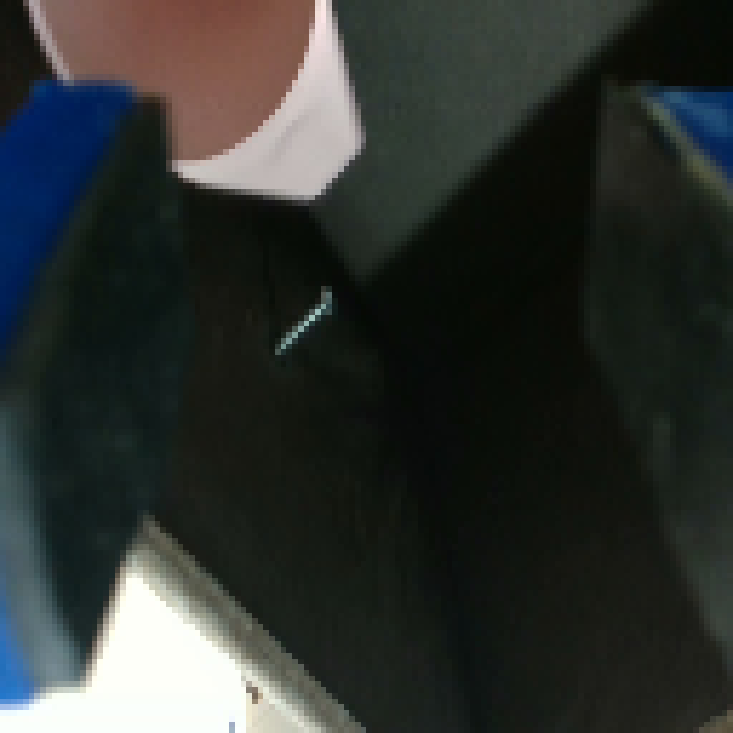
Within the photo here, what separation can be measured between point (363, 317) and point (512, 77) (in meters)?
0.11

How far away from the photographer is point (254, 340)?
24.1 cm

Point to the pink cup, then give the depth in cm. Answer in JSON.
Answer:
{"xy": [243, 100], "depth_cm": 21.7}

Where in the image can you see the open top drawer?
(432, 432)

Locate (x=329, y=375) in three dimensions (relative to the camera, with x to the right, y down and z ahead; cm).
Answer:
(-1.5, 0.3, 28.4)

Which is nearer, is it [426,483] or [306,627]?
[306,627]

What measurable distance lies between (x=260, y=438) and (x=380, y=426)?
0.318 feet

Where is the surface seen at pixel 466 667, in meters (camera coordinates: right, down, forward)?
(0.040, 0.091, 0.287)

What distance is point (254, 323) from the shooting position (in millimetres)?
246

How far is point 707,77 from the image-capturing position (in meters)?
0.33

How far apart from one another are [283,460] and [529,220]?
0.18m

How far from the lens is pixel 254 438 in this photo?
0.22 meters

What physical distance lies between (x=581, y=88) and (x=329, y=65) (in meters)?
0.17

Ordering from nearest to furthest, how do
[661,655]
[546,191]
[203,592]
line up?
[203,592] → [661,655] → [546,191]

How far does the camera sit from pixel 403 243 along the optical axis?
35.3 centimetres

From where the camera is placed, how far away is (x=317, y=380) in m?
0.27

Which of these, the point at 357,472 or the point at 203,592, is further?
the point at 357,472

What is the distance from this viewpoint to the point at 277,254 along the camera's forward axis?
287 mm

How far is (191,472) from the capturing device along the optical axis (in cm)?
18.5
